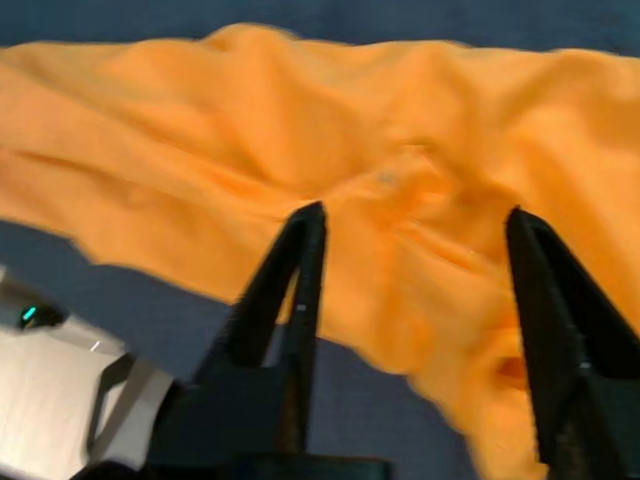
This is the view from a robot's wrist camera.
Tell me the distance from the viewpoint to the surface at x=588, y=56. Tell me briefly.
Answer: 16.8 cm or so.
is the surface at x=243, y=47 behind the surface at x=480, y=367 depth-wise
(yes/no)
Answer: yes
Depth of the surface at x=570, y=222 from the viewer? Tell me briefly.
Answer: Close to 16.9 cm.
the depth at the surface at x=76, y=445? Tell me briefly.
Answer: Estimated at 113.3 cm.
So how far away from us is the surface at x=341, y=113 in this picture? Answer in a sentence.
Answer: The camera is 20.0 cm from the surface at x=341, y=113.
